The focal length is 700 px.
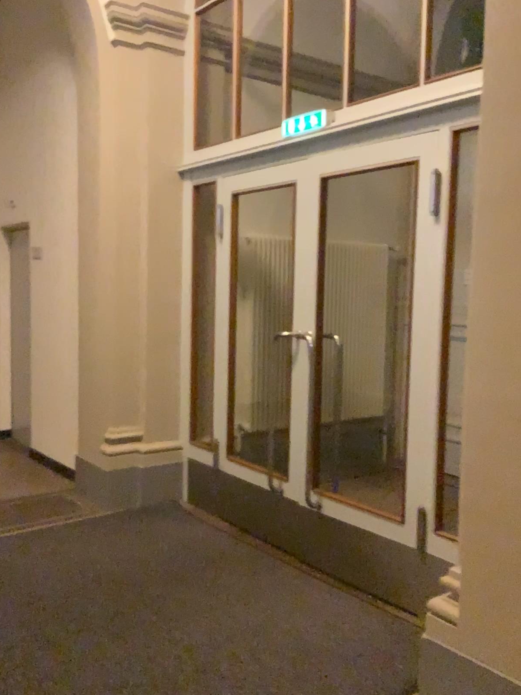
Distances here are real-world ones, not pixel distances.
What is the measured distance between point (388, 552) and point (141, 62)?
337 centimetres

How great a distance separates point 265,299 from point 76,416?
1.63 metres

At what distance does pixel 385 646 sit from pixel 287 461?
4.01 ft

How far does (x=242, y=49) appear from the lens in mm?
4175

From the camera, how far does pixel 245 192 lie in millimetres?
4231

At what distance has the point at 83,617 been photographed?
121 inches

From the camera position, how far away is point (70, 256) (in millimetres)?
4811

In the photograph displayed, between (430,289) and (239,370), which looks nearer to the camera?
(430,289)

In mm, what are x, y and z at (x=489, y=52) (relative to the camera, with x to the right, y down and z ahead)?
(717, -925, 2176)

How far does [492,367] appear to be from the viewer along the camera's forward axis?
7.17 ft

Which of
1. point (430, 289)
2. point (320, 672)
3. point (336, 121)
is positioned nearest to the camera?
point (320, 672)

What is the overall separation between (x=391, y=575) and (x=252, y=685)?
971 mm

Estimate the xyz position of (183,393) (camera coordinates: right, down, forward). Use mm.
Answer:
(-526, 317, 4786)

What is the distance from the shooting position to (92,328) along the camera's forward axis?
4.75m

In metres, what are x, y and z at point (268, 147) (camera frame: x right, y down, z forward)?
(0.04, -1.13, 3.91)

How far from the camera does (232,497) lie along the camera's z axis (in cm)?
439

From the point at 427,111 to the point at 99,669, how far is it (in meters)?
2.68

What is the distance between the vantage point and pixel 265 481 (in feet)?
13.5

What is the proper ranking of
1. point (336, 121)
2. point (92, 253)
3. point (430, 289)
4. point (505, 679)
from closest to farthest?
1. point (505, 679)
2. point (430, 289)
3. point (336, 121)
4. point (92, 253)

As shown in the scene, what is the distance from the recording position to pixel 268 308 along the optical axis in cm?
424

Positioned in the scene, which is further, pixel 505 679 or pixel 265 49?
pixel 265 49

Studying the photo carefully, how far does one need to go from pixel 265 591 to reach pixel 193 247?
233 centimetres

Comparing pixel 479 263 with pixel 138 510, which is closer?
pixel 479 263
